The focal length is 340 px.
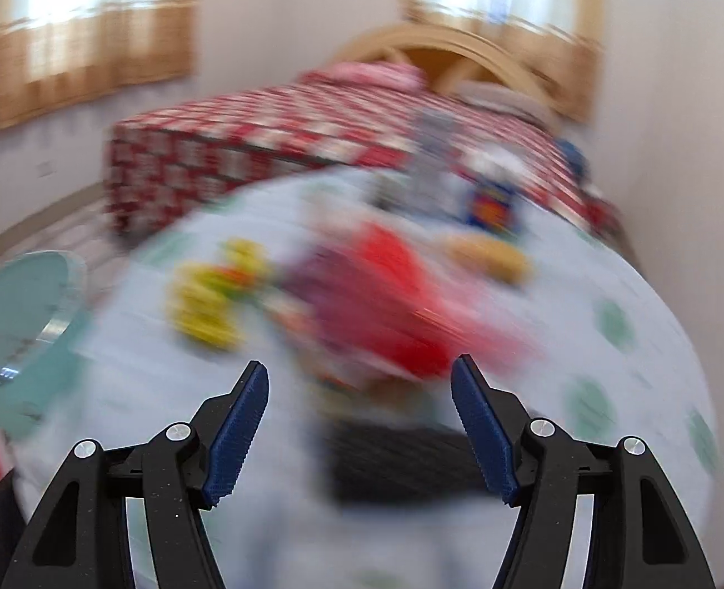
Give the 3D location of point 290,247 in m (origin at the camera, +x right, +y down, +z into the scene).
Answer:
(-0.070, -0.046, 0.328)

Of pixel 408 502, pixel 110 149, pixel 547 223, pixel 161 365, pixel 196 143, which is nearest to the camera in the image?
pixel 408 502

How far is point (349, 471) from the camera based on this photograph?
0.159 m

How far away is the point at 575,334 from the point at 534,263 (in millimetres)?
113

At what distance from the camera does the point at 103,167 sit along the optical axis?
5.466ft

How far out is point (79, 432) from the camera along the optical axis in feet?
0.447

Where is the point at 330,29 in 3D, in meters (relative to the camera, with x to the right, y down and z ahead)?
(-0.251, -2.202, 2.230)

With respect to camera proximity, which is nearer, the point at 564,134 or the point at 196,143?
the point at 196,143

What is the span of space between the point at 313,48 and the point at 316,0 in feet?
1.541

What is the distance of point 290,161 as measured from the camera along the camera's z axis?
69.8 cm

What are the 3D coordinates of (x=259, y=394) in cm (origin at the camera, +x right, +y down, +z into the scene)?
(-3.2, 3.2, 10.3)

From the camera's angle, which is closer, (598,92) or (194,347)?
(194,347)

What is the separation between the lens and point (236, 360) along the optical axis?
21.4 cm

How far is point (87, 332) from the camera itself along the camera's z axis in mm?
200

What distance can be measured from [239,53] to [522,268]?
9.617 ft

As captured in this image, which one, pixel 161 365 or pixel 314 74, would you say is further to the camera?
pixel 314 74

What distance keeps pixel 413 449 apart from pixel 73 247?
1.887 m

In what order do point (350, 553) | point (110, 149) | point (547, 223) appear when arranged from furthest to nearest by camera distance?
point (110, 149) → point (547, 223) → point (350, 553)

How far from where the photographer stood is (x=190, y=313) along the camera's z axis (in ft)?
0.668

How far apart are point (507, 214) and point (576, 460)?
380 millimetres

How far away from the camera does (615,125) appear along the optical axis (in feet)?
5.571

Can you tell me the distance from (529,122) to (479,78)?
0.589 metres

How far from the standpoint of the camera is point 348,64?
2047 mm
